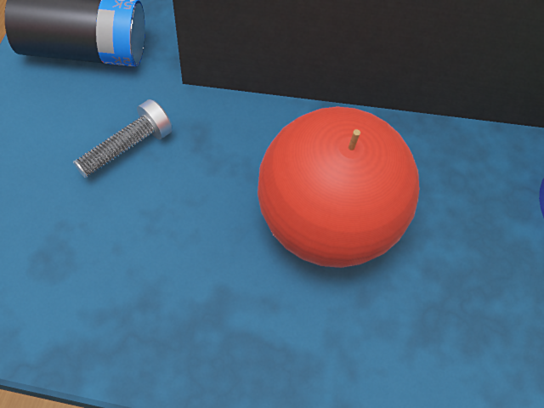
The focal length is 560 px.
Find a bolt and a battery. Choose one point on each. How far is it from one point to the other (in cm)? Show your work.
Bolt: pixel (127, 138), depth ≈ 26.1 cm
Battery: pixel (77, 30), depth ≈ 27.0 cm
Gap in the image plane ≈ 5.9 cm
Depth gap = 27.0 - 26.1 = 0.9 cm
Distance = √(gap in the image plane² + depth gap²) = √(5.9² + 0.9²) = 6.0 cm
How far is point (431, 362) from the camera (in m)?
0.236
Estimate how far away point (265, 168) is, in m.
0.223
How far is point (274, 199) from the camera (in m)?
0.217
